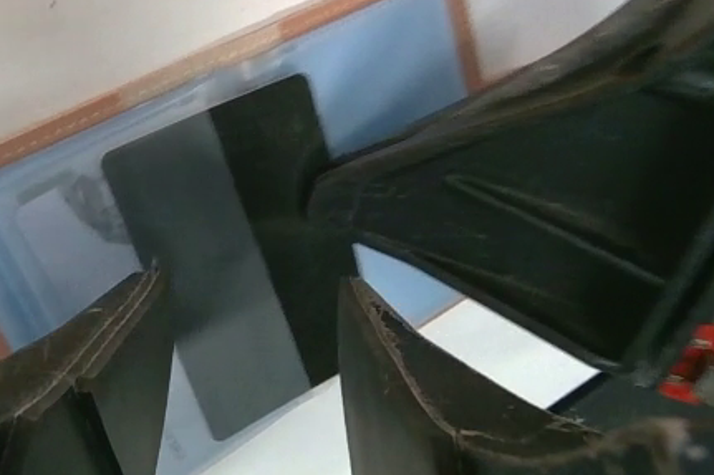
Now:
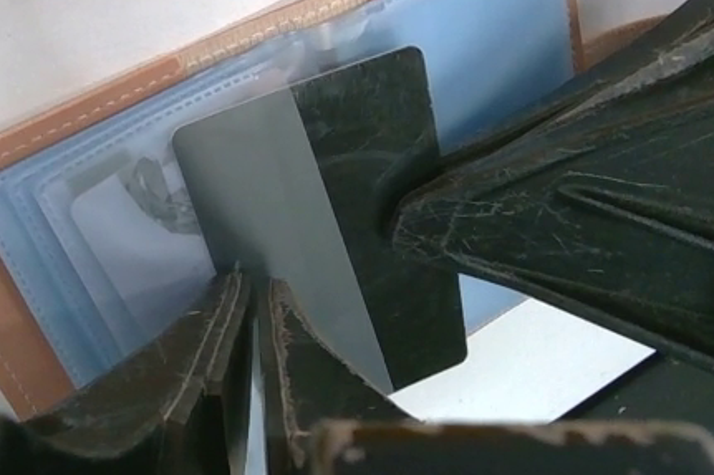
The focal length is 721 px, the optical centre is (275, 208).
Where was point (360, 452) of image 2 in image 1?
on the gripper
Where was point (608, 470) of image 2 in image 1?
on the gripper
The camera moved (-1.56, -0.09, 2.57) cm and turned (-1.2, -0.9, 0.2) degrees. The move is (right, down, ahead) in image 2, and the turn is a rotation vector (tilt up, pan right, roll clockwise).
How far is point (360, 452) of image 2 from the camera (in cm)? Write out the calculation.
In image 1: it moves with the camera, so can't triangulate
Depth by eye ≈ 3.2 cm
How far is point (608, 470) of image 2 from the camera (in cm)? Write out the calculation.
In image 1: it moves with the camera, so can't triangulate
Depth by eye ≈ 3.1 cm
